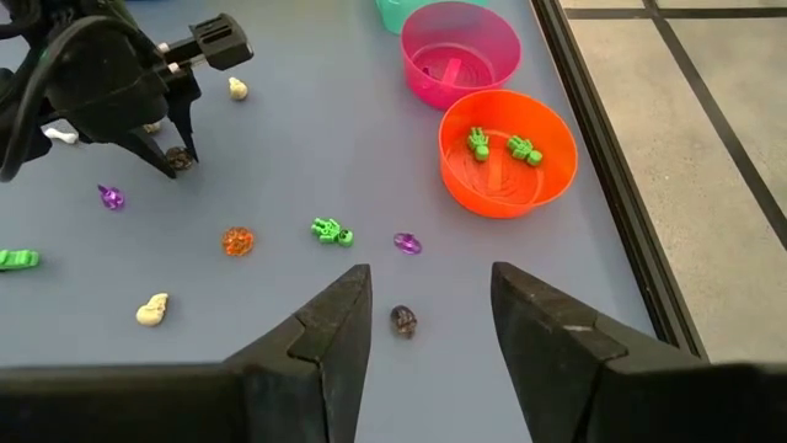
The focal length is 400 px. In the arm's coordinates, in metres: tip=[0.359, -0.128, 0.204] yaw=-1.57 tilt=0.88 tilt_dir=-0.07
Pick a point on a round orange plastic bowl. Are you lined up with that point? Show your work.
Round orange plastic bowl: pixel (498, 186)
Going straight down, the gripper lands at: (384, 383)
Gap right in the picture ≈ 0.102 m
Gap up in the picture ≈ 0.168 m
Picture right, in the arm's axes = (cos(yaw), sin(yaw)) = (cos(-1.57), sin(-1.57)) = (0.001, -1.000)
Picture up, in the arm's axes = (-sin(yaw), cos(yaw)) = (1.000, 0.001)
Move = gap right × picture right + gap up × picture up = 0.102 × (0.001, -1.000) + 0.168 × (1.000, 0.001) = (0.168, -0.102) m
Target = tip + move = (0.359, -0.128) + (0.168, -0.102) = (0.527, -0.230) m
Length of the move = √(0.168² + (-0.102)²) = 0.197 m
Lined up (within 0.02 m)? 0.197 ≥ 0.02, so no
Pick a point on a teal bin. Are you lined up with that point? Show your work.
Teal bin: pixel (391, 20)
Going straight down, the gripper lands at: (384, 383)
Gap right in the picture ≈ 0.002 m
Gap up in the picture ≈ 0.362 m
Picture right, in the arm's axes = (cos(yaw), sin(yaw)) = (cos(-1.57), sin(-1.57)) = (0.001, -1.000)
Picture up, in the arm's axes = (-sin(yaw), cos(yaw)) = (1.000, 0.001)
Move = gap right × picture right + gap up × picture up = 0.002 × (0.001, -1.000) + 0.362 × (1.000, 0.001) = (0.362, -0.002) m
Target = tip + move = (0.359, -0.128) + (0.362, -0.002) = (0.721, -0.130) m
Length of the move = √(0.362² + (-0.002)²) = 0.362 m
Lined up (within 0.02 m)? 0.362 ≥ 0.02, so no
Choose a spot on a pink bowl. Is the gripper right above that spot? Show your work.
Pink bowl: pixel (460, 41)
Going straight down, the gripper lands at: (384, 383)
Gap right in the picture ≈ 0.077 m
Gap up in the picture ≈ 0.341 m
Picture right, in the arm's axes = (cos(yaw), sin(yaw)) = (cos(-1.57), sin(-1.57)) = (0.001, -1.000)
Picture up, in the arm's axes = (-sin(yaw), cos(yaw)) = (1.000, 0.001)
Move = gap right × picture right + gap up × picture up = 0.077 × (0.001, -1.000) + 0.341 × (1.000, 0.001) = (0.341, -0.077) m
Target = tip + move = (0.359, -0.128) + (0.341, -0.077) = (0.700, -0.205) m
Length of the move = √(0.341² + (-0.077)²) = 0.350 m
Lined up (within 0.02 m)? 0.350 ≥ 0.02, so no
